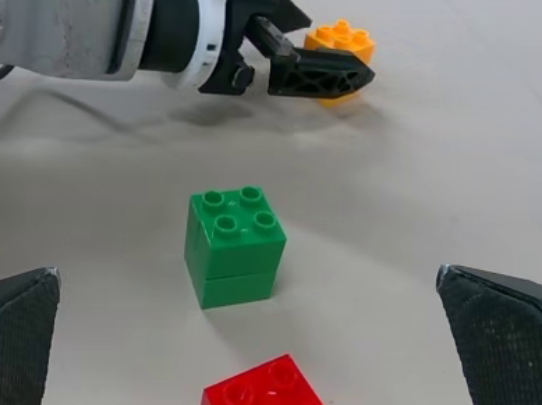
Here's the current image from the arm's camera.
The surface at [211, 46] has a depth from the camera of 285 millimeters.
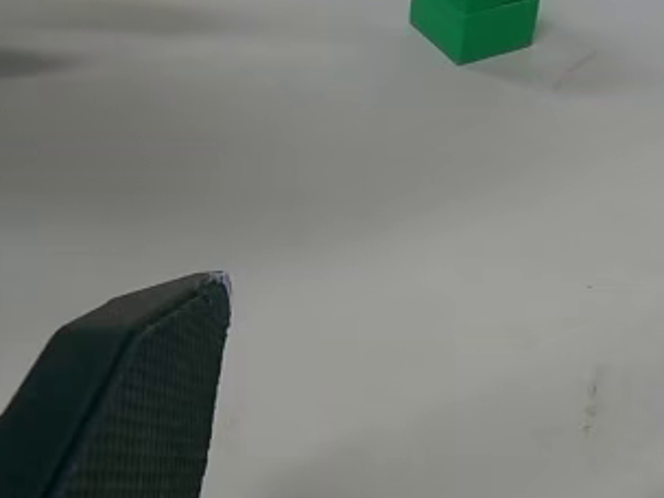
The surface at [623, 418] has a depth from the camera of 161 millimeters.
